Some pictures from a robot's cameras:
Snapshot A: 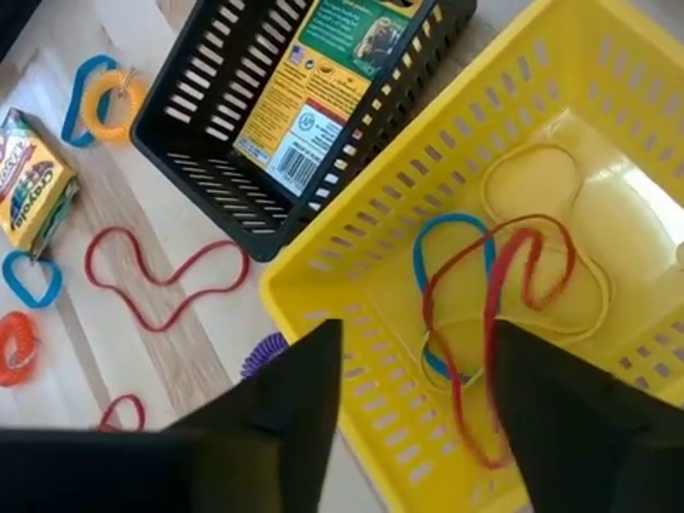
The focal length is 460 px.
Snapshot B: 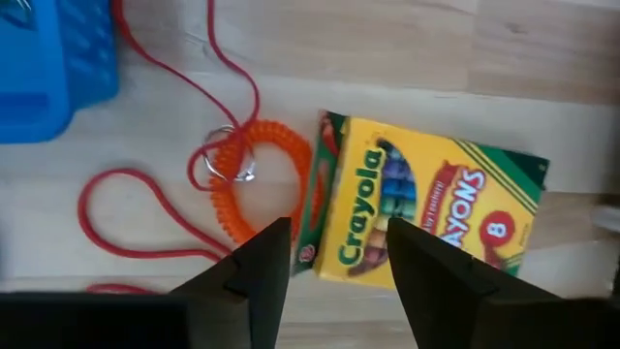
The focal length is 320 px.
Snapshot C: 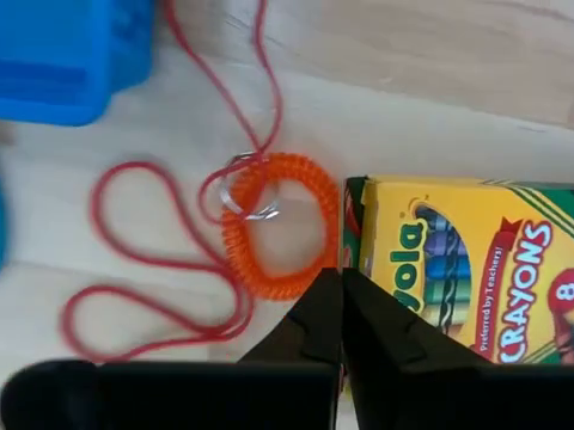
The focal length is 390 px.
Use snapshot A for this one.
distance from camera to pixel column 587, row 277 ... 17 cm
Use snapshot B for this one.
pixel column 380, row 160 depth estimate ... 13 cm
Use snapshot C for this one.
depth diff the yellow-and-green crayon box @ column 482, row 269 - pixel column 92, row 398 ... 9 cm
